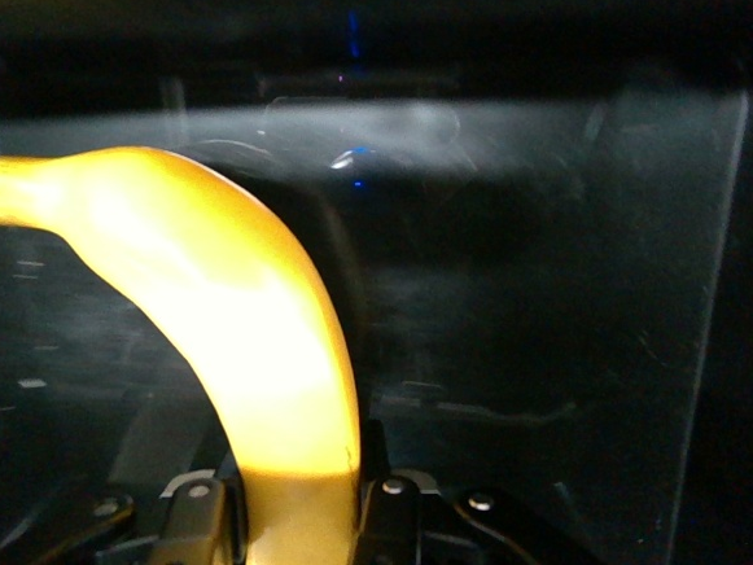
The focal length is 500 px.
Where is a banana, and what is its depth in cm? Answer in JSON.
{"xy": [215, 270], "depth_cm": 11.1}
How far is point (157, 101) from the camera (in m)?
0.152
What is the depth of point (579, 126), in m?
0.147
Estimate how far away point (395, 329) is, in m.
0.166
